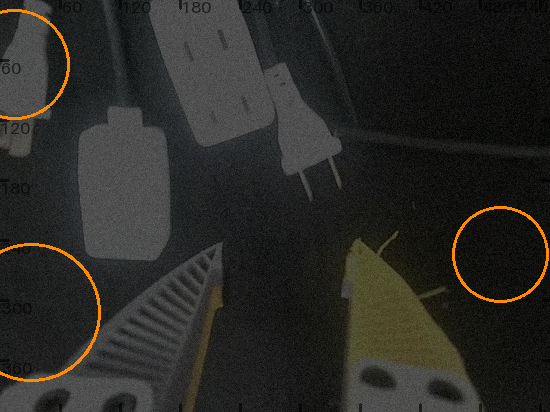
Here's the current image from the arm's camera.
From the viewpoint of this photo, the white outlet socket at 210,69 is 134 millimeters away.
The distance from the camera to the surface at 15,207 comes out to 161 millimeters.
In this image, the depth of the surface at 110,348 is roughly 83 millimeters.
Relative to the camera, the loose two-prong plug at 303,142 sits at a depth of 146 millimeters.
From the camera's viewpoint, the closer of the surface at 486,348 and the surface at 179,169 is the surface at 179,169.
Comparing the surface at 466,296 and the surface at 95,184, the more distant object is the surface at 466,296.
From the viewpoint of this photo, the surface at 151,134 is 142 millimeters away.
